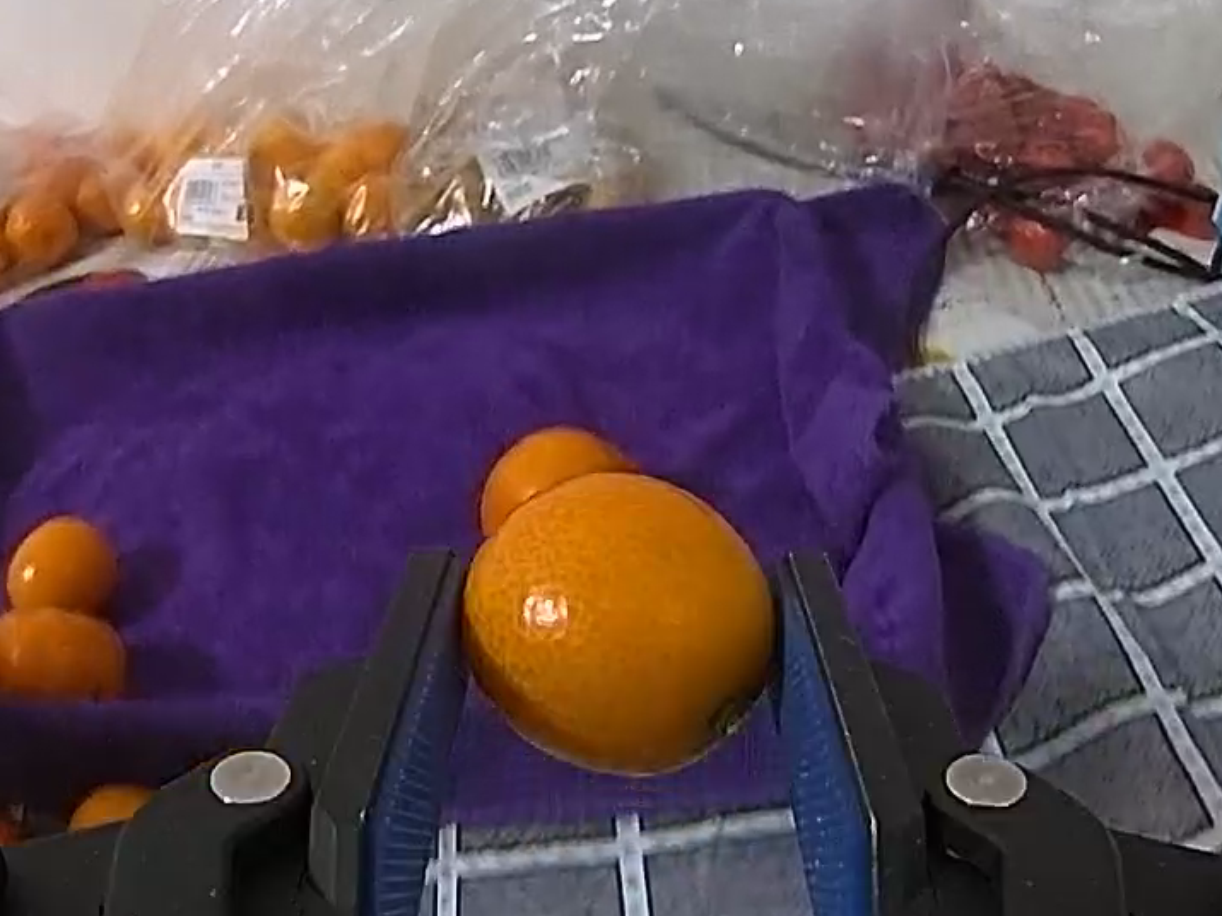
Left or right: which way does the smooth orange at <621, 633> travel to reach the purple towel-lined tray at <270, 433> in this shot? left
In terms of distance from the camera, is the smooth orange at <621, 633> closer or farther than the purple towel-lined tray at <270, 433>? closer
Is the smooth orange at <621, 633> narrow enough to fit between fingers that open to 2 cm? no
